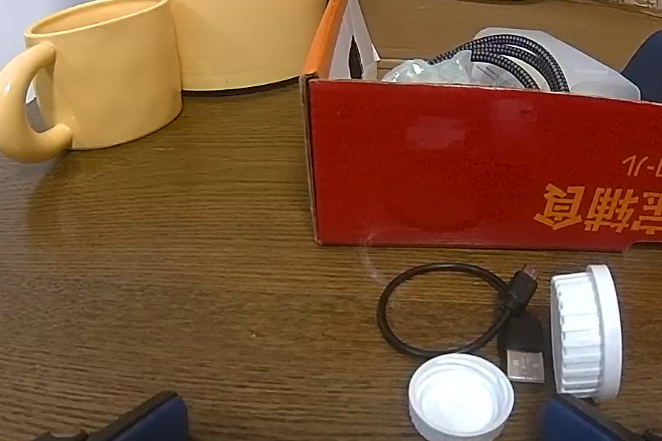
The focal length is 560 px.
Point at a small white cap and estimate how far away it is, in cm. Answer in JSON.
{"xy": [461, 398], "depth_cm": 15.2}
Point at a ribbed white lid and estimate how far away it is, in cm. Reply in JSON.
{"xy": [587, 343], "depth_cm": 13.7}
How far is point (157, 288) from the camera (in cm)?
20.5
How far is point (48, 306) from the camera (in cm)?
19.6
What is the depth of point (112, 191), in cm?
26.4
